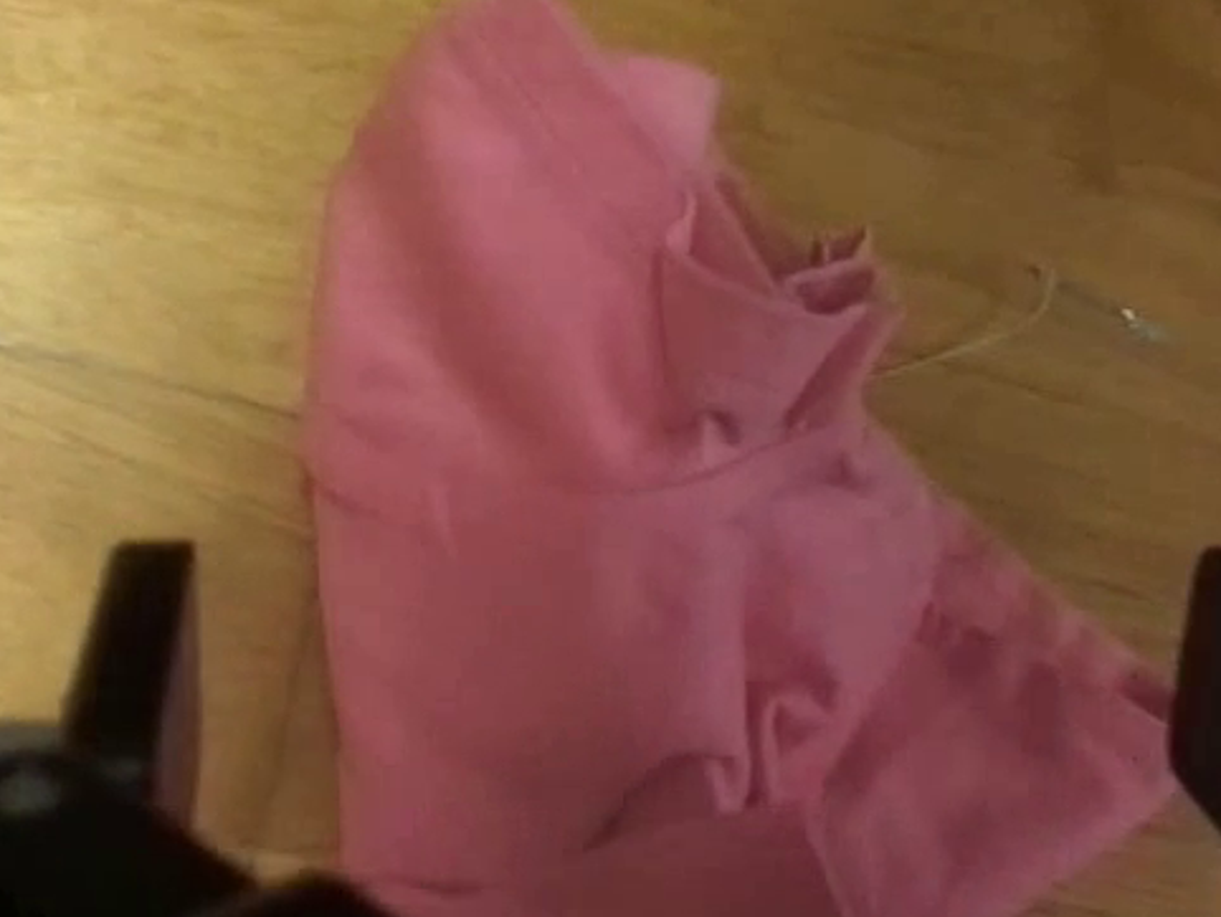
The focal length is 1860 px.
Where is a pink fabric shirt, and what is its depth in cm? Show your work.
Position in the image: (751, 738)
Endpoints: (341, 728), (875, 364)
Size in pixels = √((875 - 341)² + (728 - 364)²) = 646 px
Actual size ≈ 10.4 cm
Depth = focal length · actual size / size in pixels = 1860 · 10.4 / 646 = 29.9 cm
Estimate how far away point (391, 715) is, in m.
0.299
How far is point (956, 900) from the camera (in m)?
0.321
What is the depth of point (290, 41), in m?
0.337
